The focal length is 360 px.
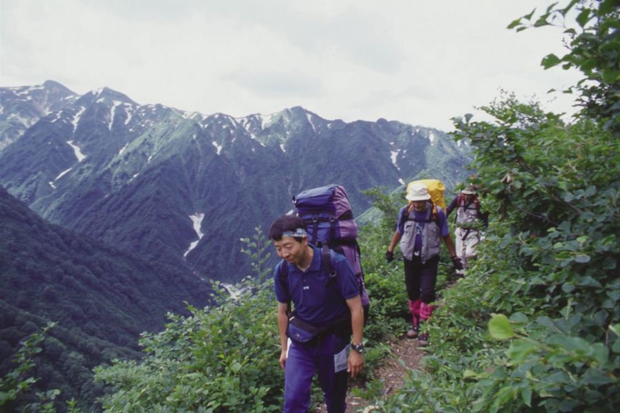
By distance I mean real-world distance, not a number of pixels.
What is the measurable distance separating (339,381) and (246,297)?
8.36 feet

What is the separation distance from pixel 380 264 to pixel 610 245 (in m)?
6.69

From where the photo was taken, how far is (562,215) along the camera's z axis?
2350 mm

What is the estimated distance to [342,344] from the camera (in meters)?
3.46

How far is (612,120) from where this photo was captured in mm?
2133

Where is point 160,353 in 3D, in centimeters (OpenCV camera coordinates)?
(-227, 224, 543)

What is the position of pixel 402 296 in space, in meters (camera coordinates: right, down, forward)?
(1.81, 1.75, 6.95)

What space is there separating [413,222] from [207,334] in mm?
3512

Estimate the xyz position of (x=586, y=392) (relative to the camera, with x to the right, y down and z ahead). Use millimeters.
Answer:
(1024, 690, 1319)

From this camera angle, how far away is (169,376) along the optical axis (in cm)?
459

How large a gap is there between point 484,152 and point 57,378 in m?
62.3

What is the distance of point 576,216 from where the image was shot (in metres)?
2.18

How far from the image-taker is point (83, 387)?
4509cm

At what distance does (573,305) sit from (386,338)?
4.79 meters

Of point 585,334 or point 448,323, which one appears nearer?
point 585,334

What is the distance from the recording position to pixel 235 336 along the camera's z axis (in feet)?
16.4

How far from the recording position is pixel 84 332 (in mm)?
76250

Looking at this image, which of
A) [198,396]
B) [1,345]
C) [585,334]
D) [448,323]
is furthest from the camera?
[1,345]

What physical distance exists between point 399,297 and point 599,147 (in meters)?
5.01

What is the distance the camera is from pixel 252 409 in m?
4.04

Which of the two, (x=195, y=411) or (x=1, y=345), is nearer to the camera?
(x=195, y=411)

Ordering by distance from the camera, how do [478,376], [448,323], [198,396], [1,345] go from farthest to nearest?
[1,345] → [448,323] → [198,396] → [478,376]
